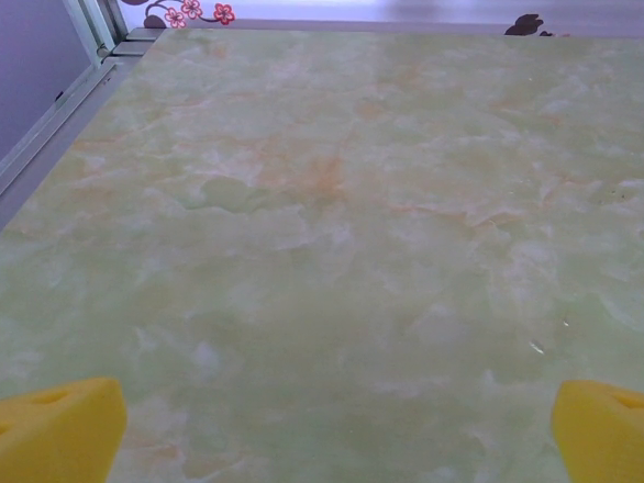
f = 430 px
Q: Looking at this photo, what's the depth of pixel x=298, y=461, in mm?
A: about 154 millimeters
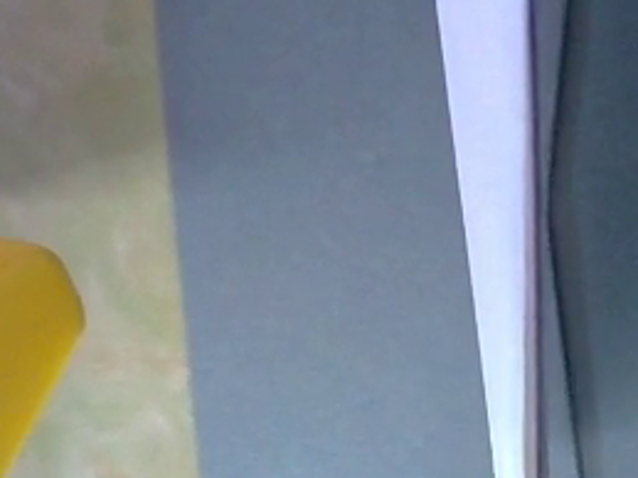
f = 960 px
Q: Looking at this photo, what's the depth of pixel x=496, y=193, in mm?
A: about 157 millimeters
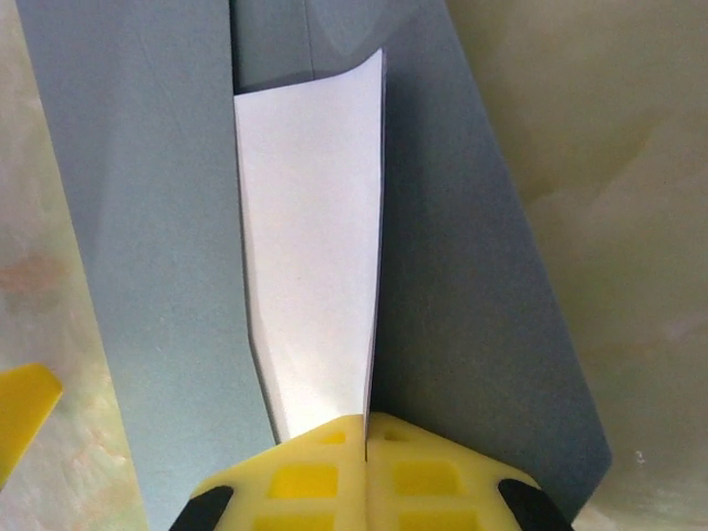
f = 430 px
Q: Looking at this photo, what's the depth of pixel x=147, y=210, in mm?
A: about 130 millimeters
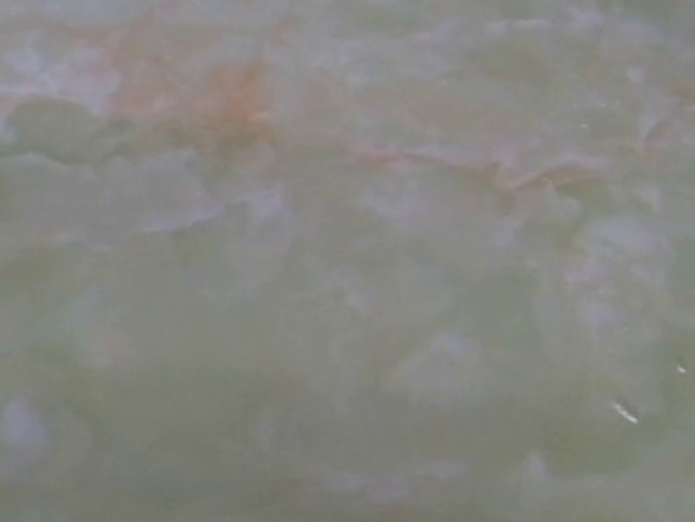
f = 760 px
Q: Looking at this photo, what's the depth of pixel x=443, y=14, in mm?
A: about 270 millimeters
